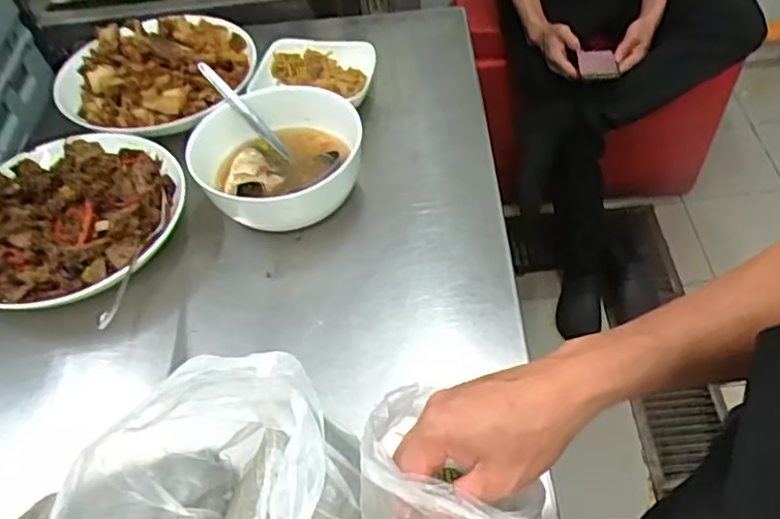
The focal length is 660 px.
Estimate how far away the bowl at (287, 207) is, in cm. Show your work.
Edges: (185, 156), (361, 156)
Real span ≈ 19.7 cm
Span in pixels = 361 - 185 = 176 px
Depth = focal length * real span / span in pixels = 660 * 19.7 / 176 = 73.9 cm
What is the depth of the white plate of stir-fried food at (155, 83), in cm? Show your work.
Edges: (53, 88), (257, 60)
Real span ≈ 26.0 cm
Span in pixels = sqrt((257 - 53)^2 + (88 - 60)^2) = 206 px
Depth = focal length * real span / span in pixels = 660 * 26.0 / 206 = 83.3 cm
